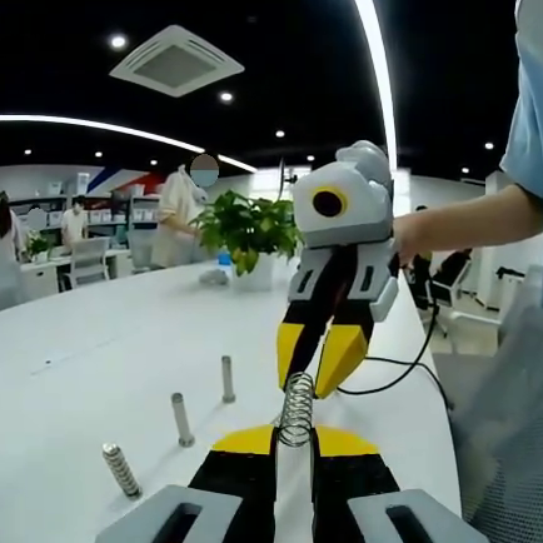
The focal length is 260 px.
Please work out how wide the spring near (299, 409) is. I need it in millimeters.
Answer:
16 mm
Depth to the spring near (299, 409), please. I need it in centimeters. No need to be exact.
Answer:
13 cm
